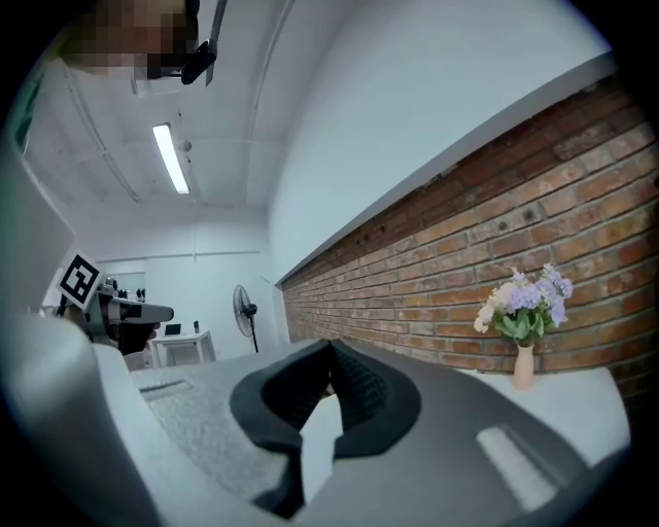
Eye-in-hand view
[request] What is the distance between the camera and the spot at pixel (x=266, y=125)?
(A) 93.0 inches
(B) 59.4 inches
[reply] (B) 59.4 inches
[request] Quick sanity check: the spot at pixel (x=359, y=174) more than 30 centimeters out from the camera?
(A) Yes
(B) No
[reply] (A) Yes
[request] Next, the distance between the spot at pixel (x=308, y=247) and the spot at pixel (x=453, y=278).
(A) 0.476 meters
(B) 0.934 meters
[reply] (B) 0.934 meters
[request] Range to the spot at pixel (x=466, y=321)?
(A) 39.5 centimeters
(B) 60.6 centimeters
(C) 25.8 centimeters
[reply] (A) 39.5 centimeters
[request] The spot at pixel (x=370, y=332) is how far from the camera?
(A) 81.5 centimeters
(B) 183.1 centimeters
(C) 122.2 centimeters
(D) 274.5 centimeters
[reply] (A) 81.5 centimeters
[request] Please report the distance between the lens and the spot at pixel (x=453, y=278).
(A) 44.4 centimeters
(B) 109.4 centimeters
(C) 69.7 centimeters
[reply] (A) 44.4 centimeters
